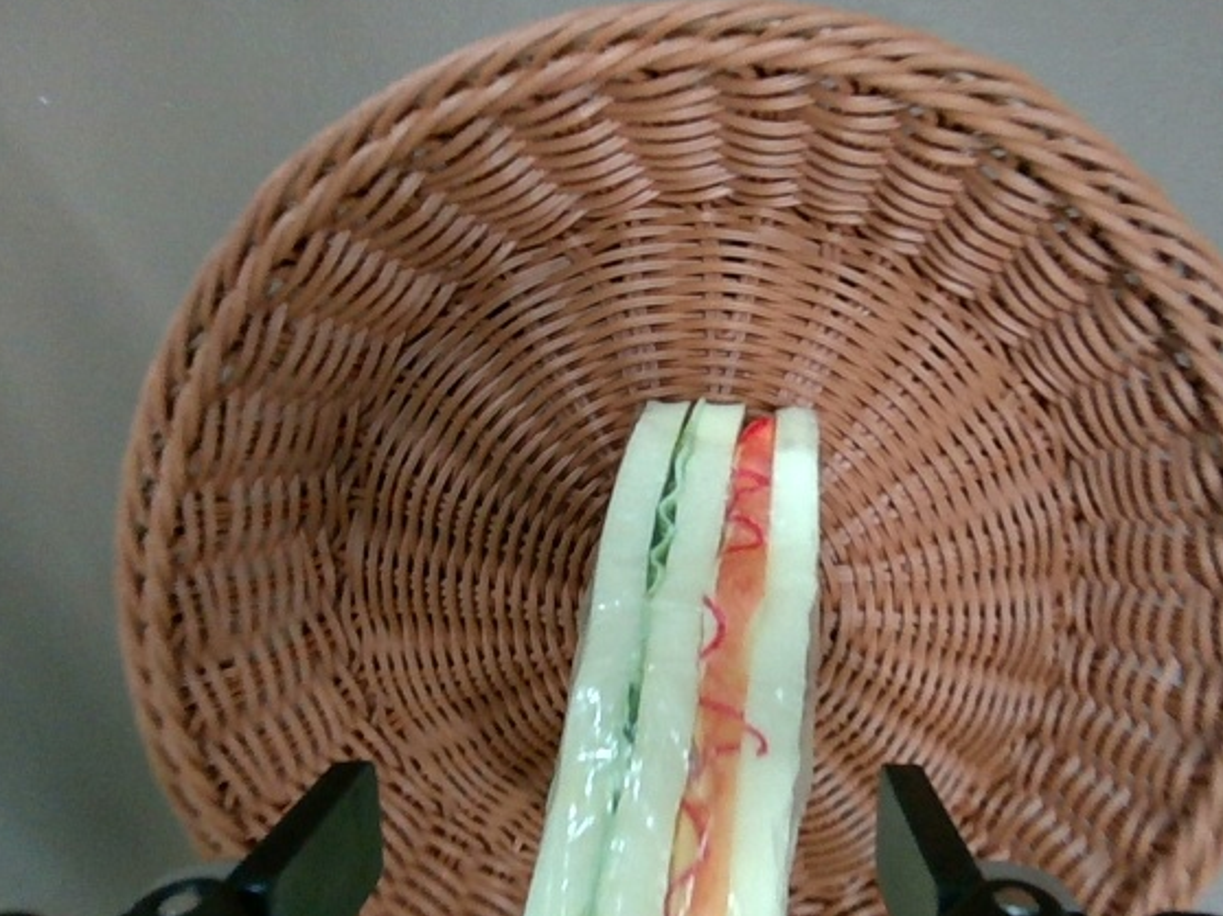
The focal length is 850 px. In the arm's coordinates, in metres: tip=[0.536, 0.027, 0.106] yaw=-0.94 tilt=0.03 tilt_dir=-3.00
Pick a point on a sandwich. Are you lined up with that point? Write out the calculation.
Sandwich: pixel (695, 713)
Where the gripper would land: (640, 749)
Offset right in the picture ~ 0.011 m
Offset up in the picture ~ 0.005 m
Picture right, in the arm's axes = (cos(yaw), sin(yaw)) = (cos(-0.94), sin(-0.94)) = (0.590, -0.808)
Picture up, in the arm's axes = (-sin(yaw), cos(yaw)) = (0.808, 0.590)
Move = offset right * picture right + offset up * picture up = 0.011 * (0.590, -0.808) + 0.005 * (0.808, 0.590) = (0.011, -0.006) m
New position = tip + move = (0.536, 0.027) + (0.011, -0.006) = (0.547, 0.021) m
Distance to move = sqrt(0.011**2 + (-0.006)**2) = 0.013 m
Lined up (within 0.02 m)? 0.013 < 0.02, so yes
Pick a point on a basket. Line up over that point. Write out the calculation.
Basket: pixel (386, 360)
Where the gripper would land: (640, 749)
Offset right in the picture ~ -0.074 m
Offset up in the picture ~ 0.078 m
Picture right, in the arm's axes = (cos(yaw), sin(yaw)) = (cos(-0.94), sin(-0.94)) = (0.590, -0.808)
Picture up, in the arm's axes = (-sin(yaw), cos(yaw)) = (0.808, 0.590)
Move = offset right * picture right + offset up * picture up = -0.074 * (0.590, -0.808) + 0.078 * (0.808, 0.590) = (0.019, 0.106) m
New position = tip + move = (0.536, 0.027) + (0.019, 0.106) = (0.555, 0.133) m
Distance to move = sqrt(0.019**2 + 0.106**2) = 0.108 m
Lined up before moving (within 0.02 m)? 0.108 >= 0.02, so no
